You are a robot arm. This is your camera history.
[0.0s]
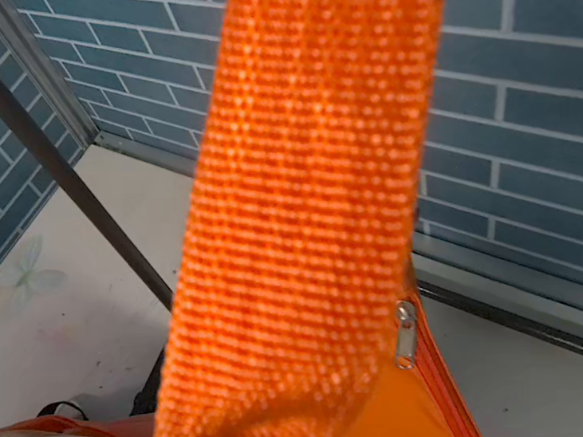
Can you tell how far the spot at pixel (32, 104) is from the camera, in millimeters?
758 millimetres
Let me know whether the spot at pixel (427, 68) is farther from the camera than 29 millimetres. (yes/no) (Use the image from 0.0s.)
Yes
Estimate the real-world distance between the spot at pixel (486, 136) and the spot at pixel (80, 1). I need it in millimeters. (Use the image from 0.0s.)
445 millimetres
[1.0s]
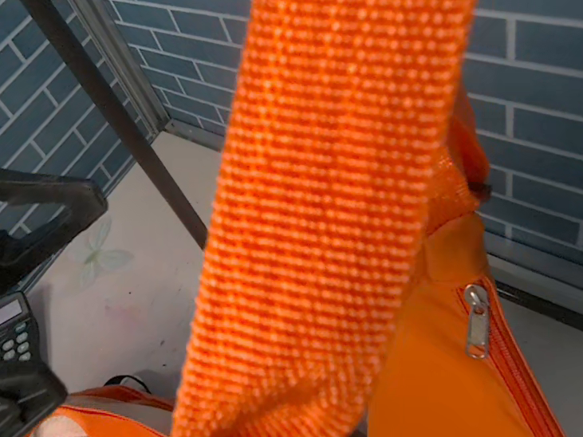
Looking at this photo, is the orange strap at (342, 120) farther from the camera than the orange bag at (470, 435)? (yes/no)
No
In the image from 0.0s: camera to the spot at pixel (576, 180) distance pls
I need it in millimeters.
468 millimetres
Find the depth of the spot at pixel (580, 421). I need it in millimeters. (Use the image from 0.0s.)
506 millimetres
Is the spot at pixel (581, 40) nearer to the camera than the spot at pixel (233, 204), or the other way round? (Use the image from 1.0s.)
The spot at pixel (233, 204)
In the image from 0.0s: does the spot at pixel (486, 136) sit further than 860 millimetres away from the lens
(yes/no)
No
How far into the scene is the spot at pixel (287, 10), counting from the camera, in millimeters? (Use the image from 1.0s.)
70 millimetres
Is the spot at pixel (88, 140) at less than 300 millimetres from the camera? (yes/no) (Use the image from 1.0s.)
No
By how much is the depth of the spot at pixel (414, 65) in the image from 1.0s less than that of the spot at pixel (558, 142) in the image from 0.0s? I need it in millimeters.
372 millimetres
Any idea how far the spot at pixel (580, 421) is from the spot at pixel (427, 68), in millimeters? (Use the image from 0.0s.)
510 millimetres
